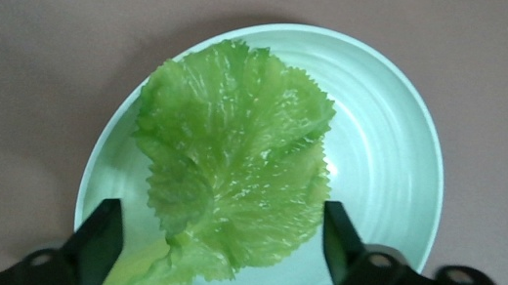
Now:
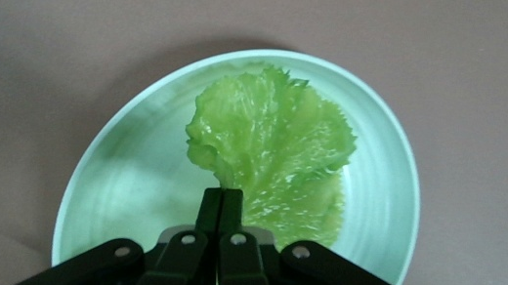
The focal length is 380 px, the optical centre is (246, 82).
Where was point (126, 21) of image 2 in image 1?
out of view
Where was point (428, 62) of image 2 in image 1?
[454, 40]
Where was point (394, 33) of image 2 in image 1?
[418, 9]
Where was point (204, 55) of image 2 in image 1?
[224, 31]
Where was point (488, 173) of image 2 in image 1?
out of view
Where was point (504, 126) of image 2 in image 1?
out of view
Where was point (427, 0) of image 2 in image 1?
out of view
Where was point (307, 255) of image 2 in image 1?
on the gripper
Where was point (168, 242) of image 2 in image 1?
on the gripper
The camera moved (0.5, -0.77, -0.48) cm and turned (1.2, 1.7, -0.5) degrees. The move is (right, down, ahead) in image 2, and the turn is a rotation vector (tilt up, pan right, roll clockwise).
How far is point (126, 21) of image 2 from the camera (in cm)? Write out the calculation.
Same point in image 1: out of view, so can't triangulate
Estimated depth ≈ 18.9 cm
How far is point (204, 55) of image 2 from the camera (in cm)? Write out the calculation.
Same point in image 1: (224, 31)
Lens distortion: small
Corrected for the turn = (224, 31) rotated by (-1.2, -1.7, 0.5) degrees = (213, 39)
Disparity in y = 39 − 55 = -16 px
Pixels from centre = 39 − 82 = -43 px
Depth = (focal length × move down − pixels from centre × move ahead) ÷ disparity = (380 × (-0.77) − (-43) × (-0.48)) ÷ (-16) = (-292.6 − 20.64) ÷ (-16) = -313.24 ÷ (-16) = 19.6 cm
